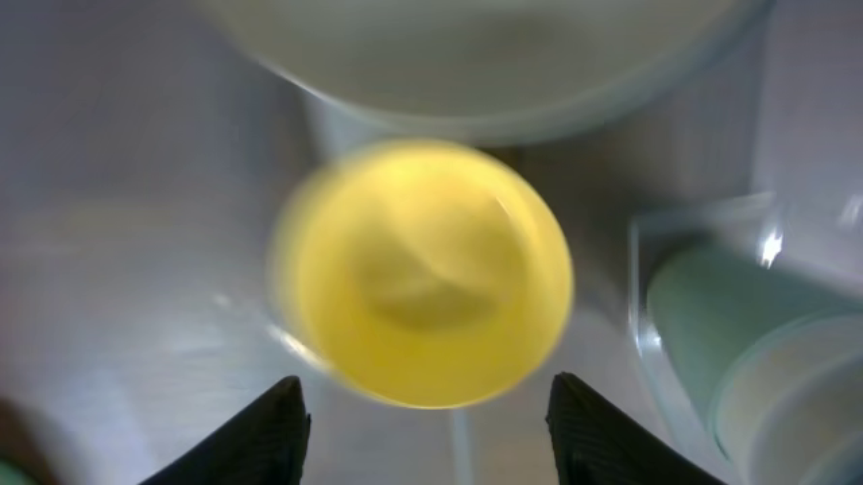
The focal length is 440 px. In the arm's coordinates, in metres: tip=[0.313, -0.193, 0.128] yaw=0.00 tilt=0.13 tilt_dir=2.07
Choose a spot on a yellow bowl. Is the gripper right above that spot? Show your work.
Yellow bowl: at (425, 270)
Going straight down, the gripper lands at: (447, 223)
Error right in the image: about -0.011 m
Error up in the image: about -0.026 m
Image right, in the arm's axes = (cos(yaw), sin(yaw)) = (cos(0.00), sin(0.00)) = (1.000, 0.000)
Image up, in the arm's axes = (-sin(yaw), cos(yaw)) = (0.000, 1.000)
Move = error right * image right + error up * image up = -0.011 * (1.000, 0.000) + (-0.026) * (0.000, 1.000) = (-0.011, -0.026) m
Target = tip + move = (0.313, -0.193) + (-0.011, -0.026) = (0.302, -0.219) m
Distance to move = sqrt((-0.011)^2 + (-0.026)^2) = 0.028 m
Lined up (within 0.02 m)? 0.028 >= 0.02, so no
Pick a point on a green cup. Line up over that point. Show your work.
Green cup: at (755, 350)
Going straight down, the gripper lands at: (447, 223)
Error right in the image: about 0.097 m
Error up in the image: about -0.010 m
Image right, in the arm's axes = (cos(yaw), sin(yaw)) = (cos(0.00), sin(0.00)) = (1.000, 0.000)
Image up, in the arm's axes = (-sin(yaw), cos(yaw)) = (0.000, 1.000)
Move = error right * image right + error up * image up = 0.097 * (1.000, 0.000) + (-0.010) * (0.000, 1.000) = (0.097, -0.010) m
Target = tip + move = (0.313, -0.193) + (0.097, -0.010) = (0.410, -0.203) m
Distance to move = sqrt(0.097^2 + (-0.010)^2) = 0.098 m
Lined up before the move (within 0.02 m)? 0.098 >= 0.02, so no
